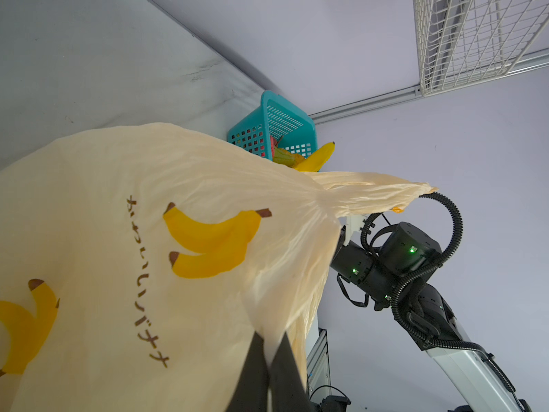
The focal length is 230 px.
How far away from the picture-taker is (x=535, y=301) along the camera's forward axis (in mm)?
599

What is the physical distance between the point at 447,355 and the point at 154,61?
0.570m

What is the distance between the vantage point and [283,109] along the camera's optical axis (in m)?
0.433

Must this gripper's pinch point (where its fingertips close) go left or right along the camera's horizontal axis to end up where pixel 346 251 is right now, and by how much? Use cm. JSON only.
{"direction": "right", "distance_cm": 12.0}

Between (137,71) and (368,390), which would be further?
(368,390)

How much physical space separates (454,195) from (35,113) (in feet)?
2.844

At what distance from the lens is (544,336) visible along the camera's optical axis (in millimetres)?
594

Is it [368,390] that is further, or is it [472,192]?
[368,390]

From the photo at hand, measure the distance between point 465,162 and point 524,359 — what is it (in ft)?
1.644

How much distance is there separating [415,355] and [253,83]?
874mm

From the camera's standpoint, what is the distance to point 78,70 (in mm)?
235

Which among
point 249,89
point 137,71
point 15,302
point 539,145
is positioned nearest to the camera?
point 15,302

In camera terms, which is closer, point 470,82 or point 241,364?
point 241,364

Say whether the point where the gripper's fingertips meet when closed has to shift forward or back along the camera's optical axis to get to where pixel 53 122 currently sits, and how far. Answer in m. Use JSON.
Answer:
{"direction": "forward", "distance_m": 0.120}

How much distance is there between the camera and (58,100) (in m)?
0.219

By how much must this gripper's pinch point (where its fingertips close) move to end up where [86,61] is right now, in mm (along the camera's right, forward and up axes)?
(-198, 148, 193)

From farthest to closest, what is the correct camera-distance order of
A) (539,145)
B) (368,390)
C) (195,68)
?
(368,390) → (539,145) → (195,68)

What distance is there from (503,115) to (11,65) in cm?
93.4

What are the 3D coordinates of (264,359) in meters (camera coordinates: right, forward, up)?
(-0.003, 0.073, -0.045)

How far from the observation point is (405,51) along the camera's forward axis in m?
0.519

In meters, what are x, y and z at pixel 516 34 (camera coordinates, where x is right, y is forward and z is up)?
(0.496, 0.476, 0.329)

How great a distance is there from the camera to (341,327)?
2.748 feet

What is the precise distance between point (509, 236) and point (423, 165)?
0.267 meters

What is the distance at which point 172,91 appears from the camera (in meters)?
0.335

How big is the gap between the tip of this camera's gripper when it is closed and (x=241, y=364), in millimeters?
66

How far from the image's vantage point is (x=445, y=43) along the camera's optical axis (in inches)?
18.06

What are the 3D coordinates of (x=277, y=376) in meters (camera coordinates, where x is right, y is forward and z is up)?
(0.001, 0.067, -0.046)
